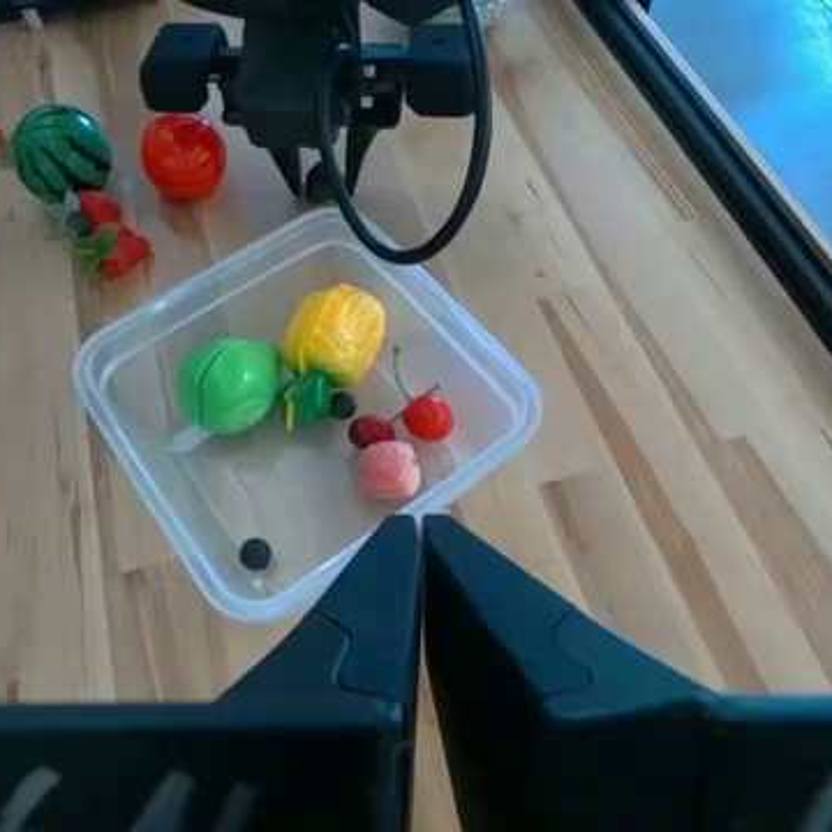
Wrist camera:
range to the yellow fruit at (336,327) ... 15 inches
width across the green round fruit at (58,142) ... 2 inches
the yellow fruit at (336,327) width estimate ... 2 inches
